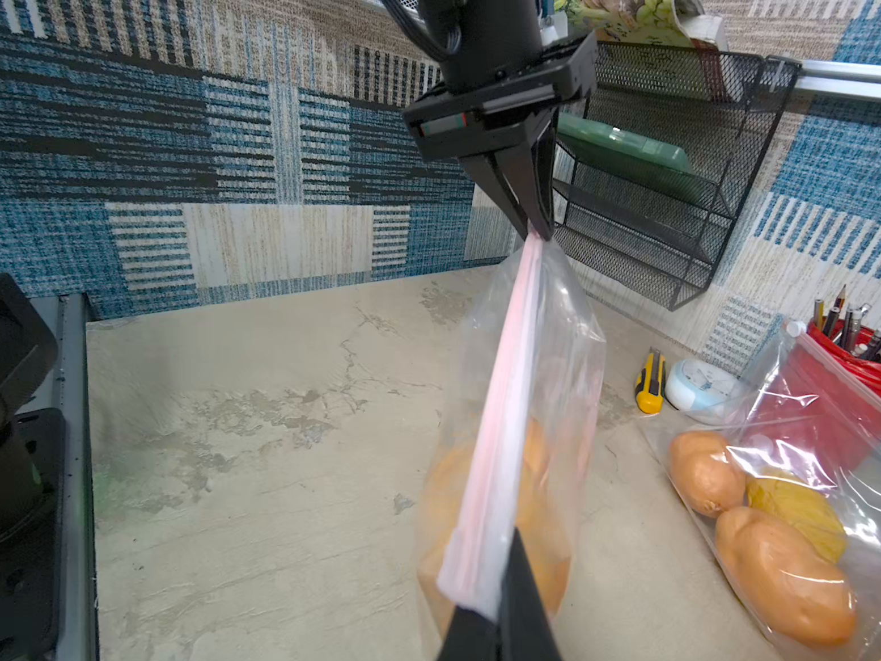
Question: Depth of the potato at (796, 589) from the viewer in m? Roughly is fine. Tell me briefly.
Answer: It's about 0.25 m away.

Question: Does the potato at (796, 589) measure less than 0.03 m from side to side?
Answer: No.

